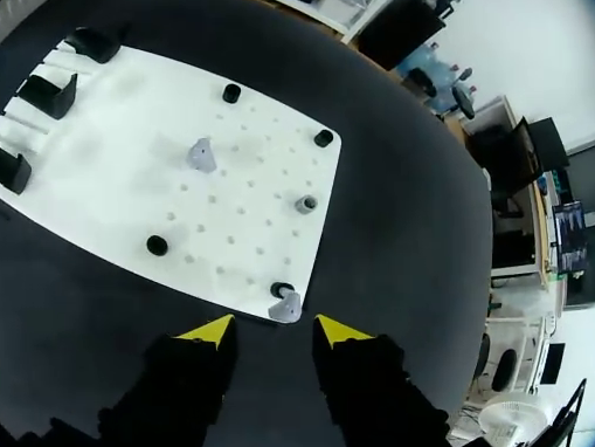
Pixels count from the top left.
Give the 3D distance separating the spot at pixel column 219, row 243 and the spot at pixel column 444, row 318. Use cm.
Approximately 27.1 cm.
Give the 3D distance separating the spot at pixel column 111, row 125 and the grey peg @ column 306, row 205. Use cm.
Approximately 15.2 cm.
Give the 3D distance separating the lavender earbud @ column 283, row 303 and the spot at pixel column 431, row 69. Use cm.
Approximately 227.2 cm.
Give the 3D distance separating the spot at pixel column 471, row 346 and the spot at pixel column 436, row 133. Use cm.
Approximately 33.6 cm.
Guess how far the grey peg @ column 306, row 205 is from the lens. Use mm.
Approximately 175 mm.
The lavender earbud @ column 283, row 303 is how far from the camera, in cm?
Approximately 12.6 cm.
